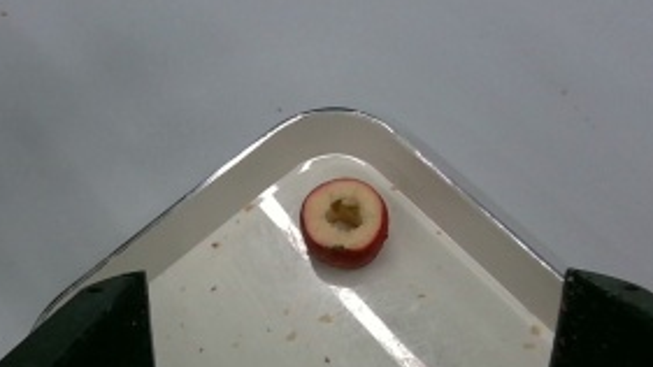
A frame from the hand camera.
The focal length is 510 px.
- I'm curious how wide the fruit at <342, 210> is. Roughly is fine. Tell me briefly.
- 3cm wide.
